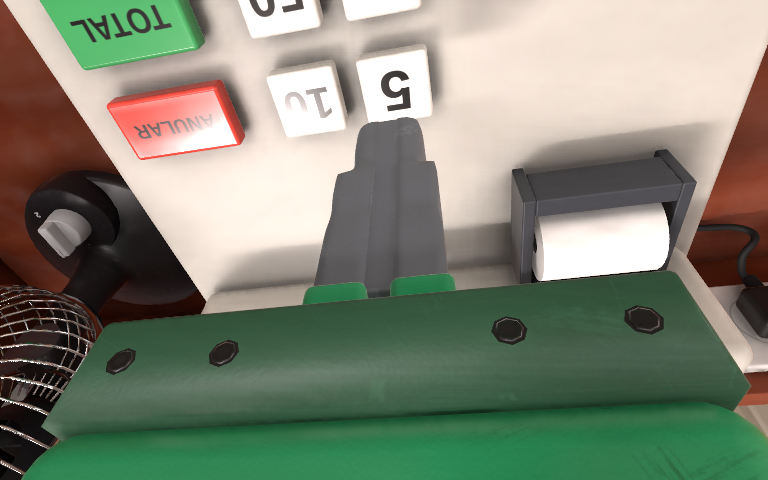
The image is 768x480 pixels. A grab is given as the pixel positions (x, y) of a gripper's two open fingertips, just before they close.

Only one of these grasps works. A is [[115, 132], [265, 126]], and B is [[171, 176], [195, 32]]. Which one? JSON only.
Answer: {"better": "A", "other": "blocked"}

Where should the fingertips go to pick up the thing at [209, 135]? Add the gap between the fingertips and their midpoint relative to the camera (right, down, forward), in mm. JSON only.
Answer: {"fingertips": [[127, 148], [246, 81]], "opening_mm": 77, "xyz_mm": [-97, -59, 210]}

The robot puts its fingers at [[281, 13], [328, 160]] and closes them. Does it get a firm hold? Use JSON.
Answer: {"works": true}

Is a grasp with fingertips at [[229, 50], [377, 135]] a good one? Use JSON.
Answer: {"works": false, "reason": "blocked"}

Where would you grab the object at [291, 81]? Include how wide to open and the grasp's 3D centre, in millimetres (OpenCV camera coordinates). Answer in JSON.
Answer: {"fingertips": [[271, 8], [345, 163]], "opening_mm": 77, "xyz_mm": [-33, -67, 200]}

